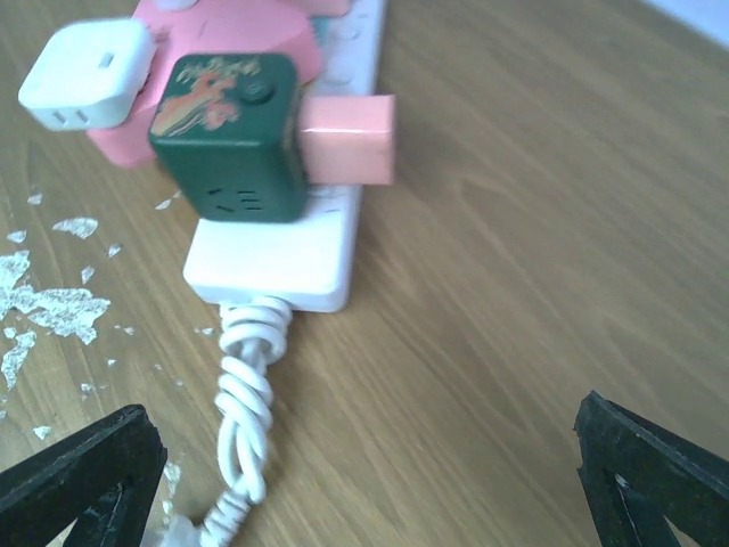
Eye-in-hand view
Input: Making a two-panel strip of the pink power strip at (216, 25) and the white charger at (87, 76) arranged as they are in the photo, which panel goes on the right, the white charger or the pink power strip?
Output: the pink power strip
Input: To keep the green cube at (226, 119) in the shot while discarding one half, left or right, which half goes?
Output: right
Input: After trading the spots of the green cube at (226, 119) and the white charger, which way would the white charger have moved in the picture, right or left?
Output: right
Input: Pulling the pink power strip toward the side edge of the photo it's farthest from: left or right?
Output: right
